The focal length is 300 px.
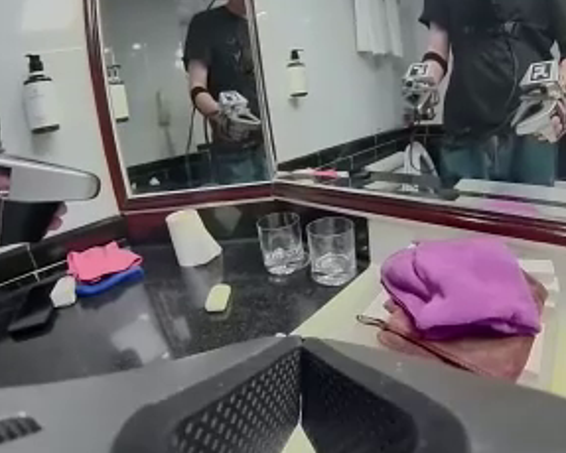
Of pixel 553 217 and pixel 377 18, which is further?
pixel 377 18

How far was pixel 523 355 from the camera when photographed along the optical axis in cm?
20.8

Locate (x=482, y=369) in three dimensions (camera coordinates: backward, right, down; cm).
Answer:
(-21.0, 16.3, 12.5)

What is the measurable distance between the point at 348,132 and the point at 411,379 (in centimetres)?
131.4

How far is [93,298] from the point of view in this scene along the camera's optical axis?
20.70 inches

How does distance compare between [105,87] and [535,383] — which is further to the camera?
[105,87]

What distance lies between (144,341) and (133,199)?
1.290 feet

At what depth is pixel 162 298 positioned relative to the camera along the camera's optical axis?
510mm

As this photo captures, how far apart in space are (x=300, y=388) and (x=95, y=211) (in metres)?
0.722

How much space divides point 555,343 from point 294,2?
119.8 cm

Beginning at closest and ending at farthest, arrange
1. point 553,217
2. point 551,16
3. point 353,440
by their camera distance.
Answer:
point 353,440, point 553,217, point 551,16

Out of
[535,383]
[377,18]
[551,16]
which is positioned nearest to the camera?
[535,383]

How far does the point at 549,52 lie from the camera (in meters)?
0.568

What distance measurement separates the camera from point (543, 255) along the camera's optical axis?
0.290m

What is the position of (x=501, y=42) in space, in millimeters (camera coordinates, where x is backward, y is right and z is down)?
(-629, 639, -523)

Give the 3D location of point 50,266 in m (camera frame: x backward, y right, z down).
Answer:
(-0.603, -0.537, 0.107)

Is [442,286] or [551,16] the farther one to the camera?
[551,16]

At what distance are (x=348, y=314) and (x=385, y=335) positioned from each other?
12.3 centimetres

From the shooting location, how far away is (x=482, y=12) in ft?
2.050

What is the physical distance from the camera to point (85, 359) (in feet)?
1.233

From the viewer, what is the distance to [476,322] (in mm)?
226

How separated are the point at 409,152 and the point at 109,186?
4.158 ft

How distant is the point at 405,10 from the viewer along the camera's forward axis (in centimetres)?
140.7
